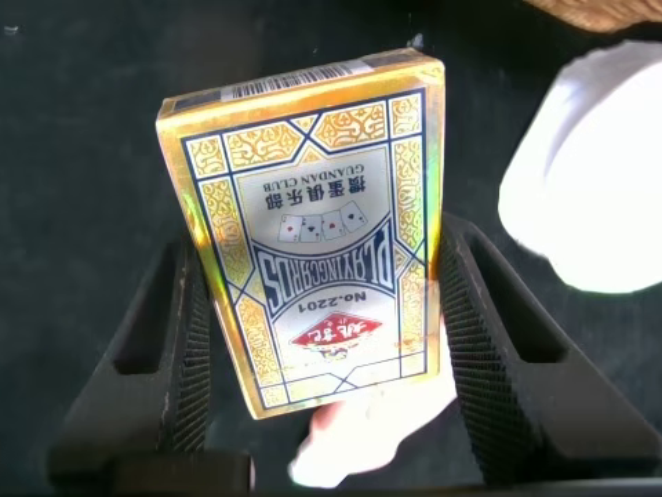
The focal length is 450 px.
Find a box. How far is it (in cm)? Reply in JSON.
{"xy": [301, 149], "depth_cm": 9.2}
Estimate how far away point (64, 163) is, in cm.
16.5
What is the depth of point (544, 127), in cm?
18.4
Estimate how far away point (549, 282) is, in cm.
23.1
